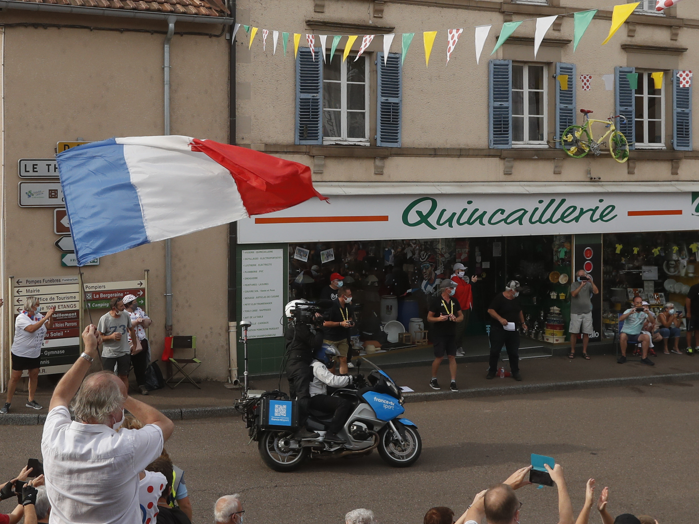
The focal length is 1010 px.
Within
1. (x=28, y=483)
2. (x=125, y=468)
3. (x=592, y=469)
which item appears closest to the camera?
(x=125, y=468)

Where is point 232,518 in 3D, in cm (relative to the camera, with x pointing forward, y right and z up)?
(544, -62, -135)

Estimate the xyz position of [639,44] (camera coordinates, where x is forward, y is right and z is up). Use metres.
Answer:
(19.18, 5.52, 4.16)

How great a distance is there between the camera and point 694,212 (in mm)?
20239

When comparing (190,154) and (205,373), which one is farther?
(205,373)

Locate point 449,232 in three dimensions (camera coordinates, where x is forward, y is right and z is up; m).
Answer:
(17.51, 1.71, 0.53)

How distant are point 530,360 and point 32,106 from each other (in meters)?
9.78

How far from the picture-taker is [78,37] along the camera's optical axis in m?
14.3

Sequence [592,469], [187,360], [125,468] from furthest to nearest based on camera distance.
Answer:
[187,360] > [592,469] > [125,468]

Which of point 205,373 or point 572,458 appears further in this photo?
point 205,373

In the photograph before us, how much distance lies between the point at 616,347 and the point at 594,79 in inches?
203

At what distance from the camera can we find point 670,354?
19.8 m

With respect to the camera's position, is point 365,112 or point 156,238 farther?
point 365,112

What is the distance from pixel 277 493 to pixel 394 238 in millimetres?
7750

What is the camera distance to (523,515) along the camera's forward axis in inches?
361

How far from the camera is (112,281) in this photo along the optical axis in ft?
48.3

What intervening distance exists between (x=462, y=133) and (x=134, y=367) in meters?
7.04

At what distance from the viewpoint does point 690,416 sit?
46.5 feet

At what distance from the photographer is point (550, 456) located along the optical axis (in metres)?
10.8

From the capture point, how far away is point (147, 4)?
14.6m

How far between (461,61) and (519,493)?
9.34 m

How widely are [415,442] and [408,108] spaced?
24.9ft

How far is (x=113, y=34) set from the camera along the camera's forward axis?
14.5m
